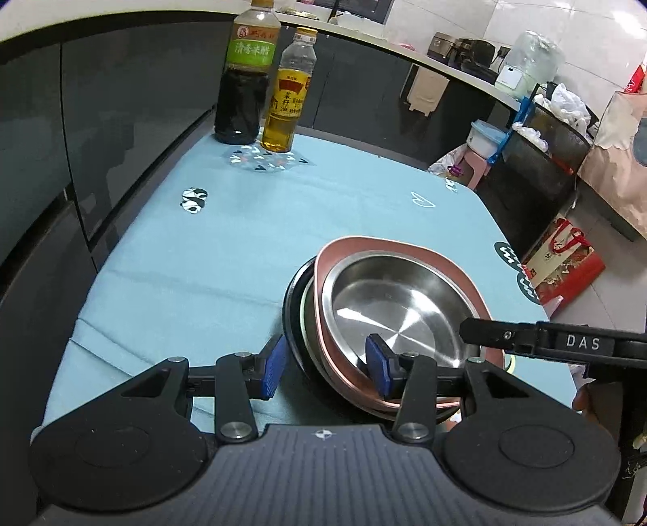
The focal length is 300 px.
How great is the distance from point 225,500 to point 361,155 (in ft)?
1.97

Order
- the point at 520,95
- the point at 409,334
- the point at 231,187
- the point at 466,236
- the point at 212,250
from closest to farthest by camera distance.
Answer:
the point at 409,334, the point at 212,250, the point at 231,187, the point at 466,236, the point at 520,95

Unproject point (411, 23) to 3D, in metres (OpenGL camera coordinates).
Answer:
(0.637, 1.792, -1.585)

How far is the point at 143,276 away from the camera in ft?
0.82

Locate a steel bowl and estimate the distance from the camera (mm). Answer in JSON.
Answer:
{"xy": [400, 308], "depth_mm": 201}

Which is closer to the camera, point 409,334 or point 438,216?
point 409,334

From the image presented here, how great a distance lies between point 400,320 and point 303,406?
3.78 inches

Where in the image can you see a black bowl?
(293, 300)

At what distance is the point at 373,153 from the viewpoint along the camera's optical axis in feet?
6.01

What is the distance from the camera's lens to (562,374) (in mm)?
310

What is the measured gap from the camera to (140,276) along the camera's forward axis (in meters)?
0.25

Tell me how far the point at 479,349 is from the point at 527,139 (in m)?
1.11

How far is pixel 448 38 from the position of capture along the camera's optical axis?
1.44 meters

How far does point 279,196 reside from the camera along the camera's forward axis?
39.4 cm

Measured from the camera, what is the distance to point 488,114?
1.57 metres

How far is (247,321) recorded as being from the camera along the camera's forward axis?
25.3 centimetres

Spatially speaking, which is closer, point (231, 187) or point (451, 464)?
point (451, 464)

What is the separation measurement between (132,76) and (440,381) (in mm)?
531

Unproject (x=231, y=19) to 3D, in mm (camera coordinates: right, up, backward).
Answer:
(-268, 742, -633)

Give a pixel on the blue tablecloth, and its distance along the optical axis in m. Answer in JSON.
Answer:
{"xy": [202, 251], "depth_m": 0.292}

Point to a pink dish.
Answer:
[409, 246]
